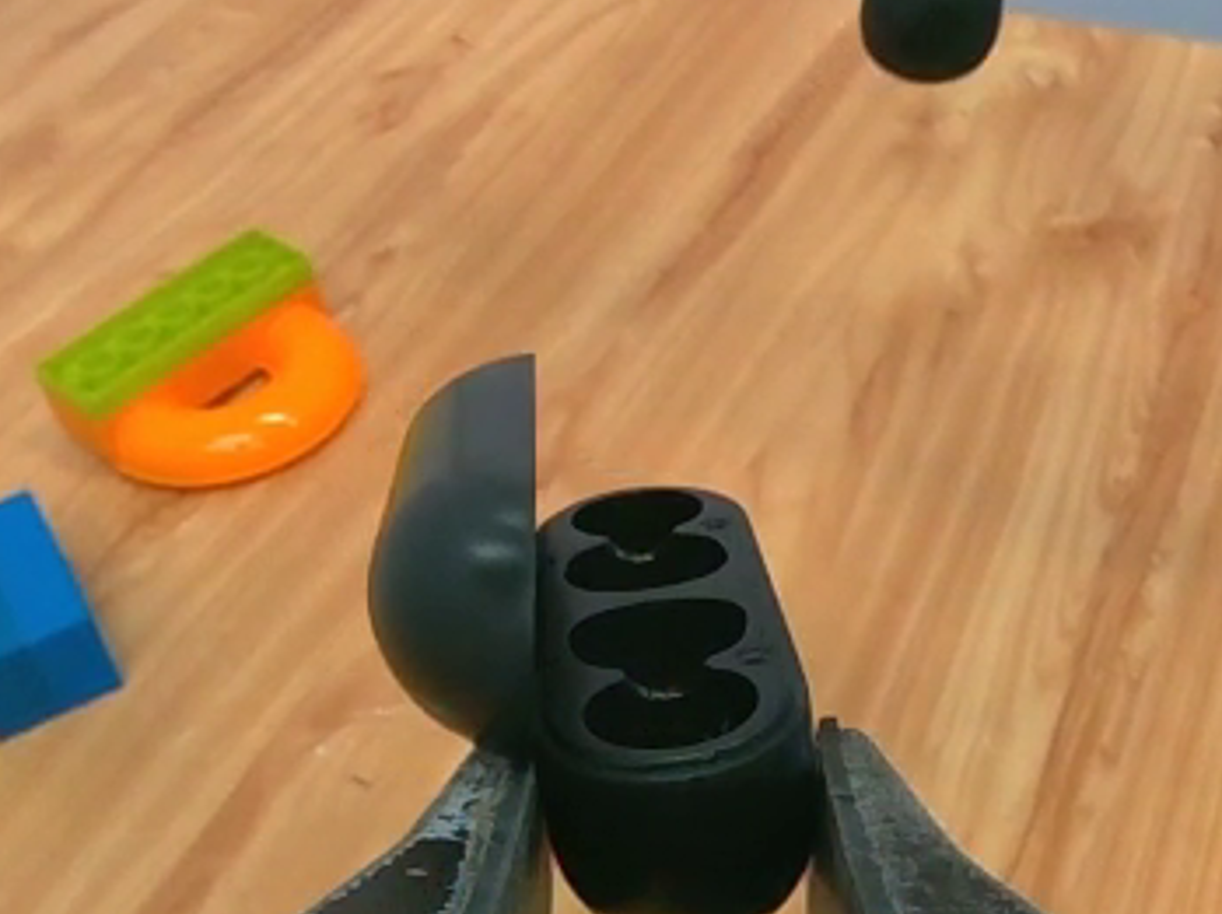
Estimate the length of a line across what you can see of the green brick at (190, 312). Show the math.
Real size ≈ 9.7 cm
Endpoints: (58, 399), (290, 248)
Size in pixels = √((290 - 58)² + (399 - 248)²) = 277 px
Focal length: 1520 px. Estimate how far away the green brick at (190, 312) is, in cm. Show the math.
Depth = focal length × real size / size in pixels = 1520 × 9.7 / 277 = 53.2 cm
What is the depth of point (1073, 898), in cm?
38.1
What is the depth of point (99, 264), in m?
0.597
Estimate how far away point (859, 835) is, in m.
0.111
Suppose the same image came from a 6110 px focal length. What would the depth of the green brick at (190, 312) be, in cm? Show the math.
Depth = focal length × real size / size in pixels = 6110 × 9.7 / 277 = 214.0 cm
